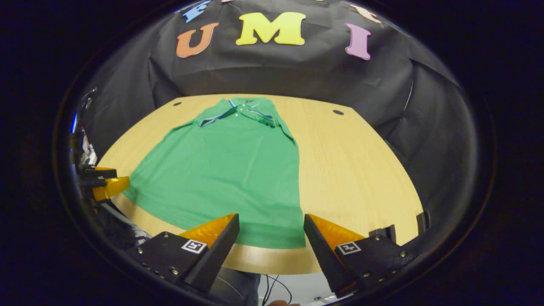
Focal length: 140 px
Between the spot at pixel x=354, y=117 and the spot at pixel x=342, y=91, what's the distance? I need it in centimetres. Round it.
21
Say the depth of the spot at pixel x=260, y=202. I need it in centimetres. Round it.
20
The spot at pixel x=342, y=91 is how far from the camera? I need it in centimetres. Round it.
59
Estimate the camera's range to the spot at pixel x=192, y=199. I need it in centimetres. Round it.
19
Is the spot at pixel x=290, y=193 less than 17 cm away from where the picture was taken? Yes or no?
no
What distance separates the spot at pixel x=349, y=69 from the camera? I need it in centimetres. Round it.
48
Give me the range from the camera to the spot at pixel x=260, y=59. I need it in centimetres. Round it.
51
